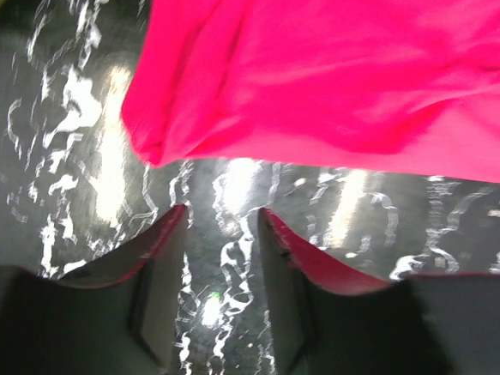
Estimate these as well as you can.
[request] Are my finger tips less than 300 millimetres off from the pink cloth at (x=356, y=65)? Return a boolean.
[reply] True
